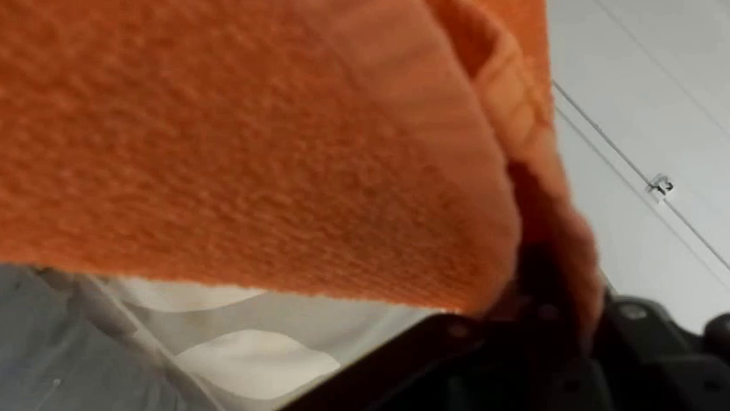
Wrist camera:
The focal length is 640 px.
farther target (the point at (66, 343), the point at (692, 339)): point at (66, 343)
sensor-to-point at (16, 393) distance (cm): 37.0
true distance the point at (16, 393) to the point at (579, 173) (cm): 102.9
